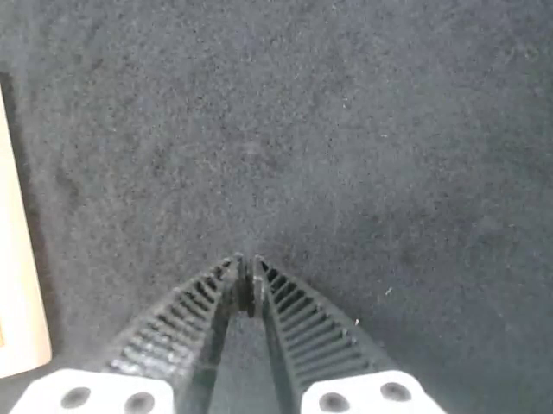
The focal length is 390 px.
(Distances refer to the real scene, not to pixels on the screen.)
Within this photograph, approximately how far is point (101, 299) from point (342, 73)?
123 millimetres

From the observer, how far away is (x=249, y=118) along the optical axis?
145 millimetres

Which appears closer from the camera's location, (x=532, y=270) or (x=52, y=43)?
(x=532, y=270)

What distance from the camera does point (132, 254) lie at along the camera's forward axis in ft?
0.480

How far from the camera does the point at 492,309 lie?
5.14 inches

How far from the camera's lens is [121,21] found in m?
0.154

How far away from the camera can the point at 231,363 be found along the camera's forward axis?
5.47 inches

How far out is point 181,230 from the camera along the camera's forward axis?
14.5cm

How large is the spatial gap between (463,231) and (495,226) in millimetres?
11

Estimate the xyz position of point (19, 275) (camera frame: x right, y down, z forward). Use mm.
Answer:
(-99, 25, 145)

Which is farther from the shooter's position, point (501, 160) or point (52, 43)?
point (52, 43)

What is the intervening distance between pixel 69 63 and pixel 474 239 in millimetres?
166

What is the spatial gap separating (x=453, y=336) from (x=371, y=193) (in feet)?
0.181

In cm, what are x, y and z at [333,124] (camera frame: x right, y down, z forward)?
(1.8, -3.0, 14.2)

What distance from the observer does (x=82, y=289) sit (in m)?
0.148

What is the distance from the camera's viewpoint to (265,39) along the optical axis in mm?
147

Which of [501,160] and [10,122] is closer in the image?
[501,160]

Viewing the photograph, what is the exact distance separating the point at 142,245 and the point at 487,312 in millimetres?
124

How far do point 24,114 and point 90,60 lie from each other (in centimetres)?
3.4

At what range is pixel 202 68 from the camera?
14.9cm

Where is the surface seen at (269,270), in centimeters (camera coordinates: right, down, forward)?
(-0.5, 1.9, 12.0)
